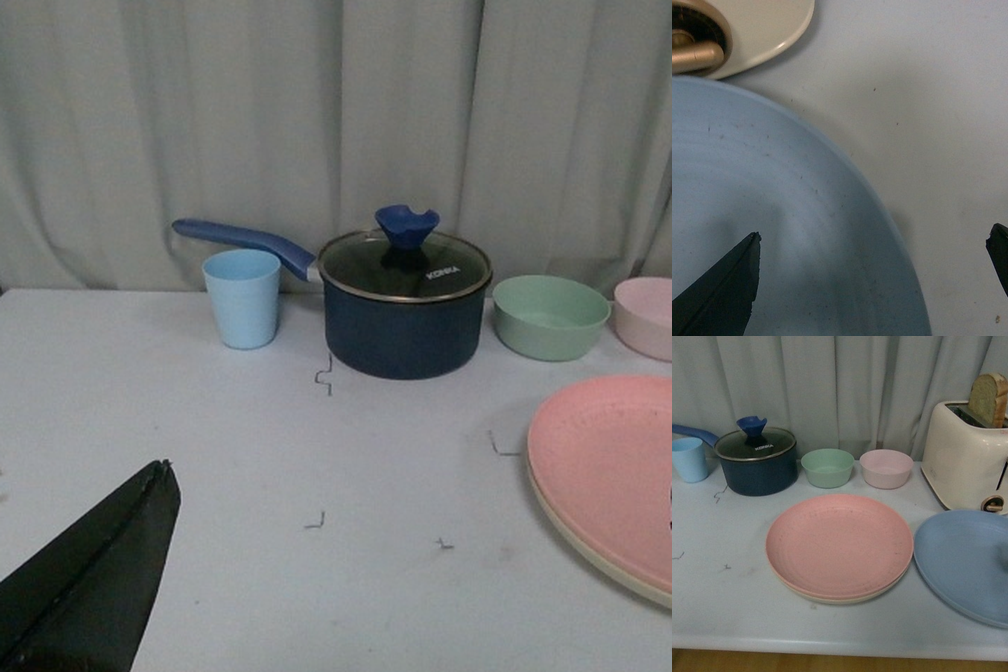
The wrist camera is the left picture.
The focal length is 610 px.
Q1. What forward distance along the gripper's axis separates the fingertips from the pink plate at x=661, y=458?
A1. 0.285 metres

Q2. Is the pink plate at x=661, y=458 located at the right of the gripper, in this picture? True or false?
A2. true

